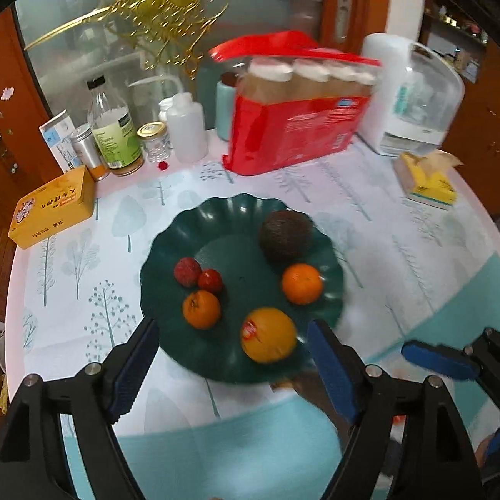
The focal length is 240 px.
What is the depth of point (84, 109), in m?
0.329
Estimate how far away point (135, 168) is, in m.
0.398
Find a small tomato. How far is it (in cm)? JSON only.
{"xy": [210, 281], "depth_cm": 26.0}
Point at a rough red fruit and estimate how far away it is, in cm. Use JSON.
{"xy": [186, 270], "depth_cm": 26.7}
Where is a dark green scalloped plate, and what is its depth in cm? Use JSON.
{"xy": [170, 246], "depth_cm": 29.6}
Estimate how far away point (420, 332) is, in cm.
24.3
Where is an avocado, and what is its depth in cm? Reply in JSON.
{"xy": [284, 236], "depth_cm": 25.9}
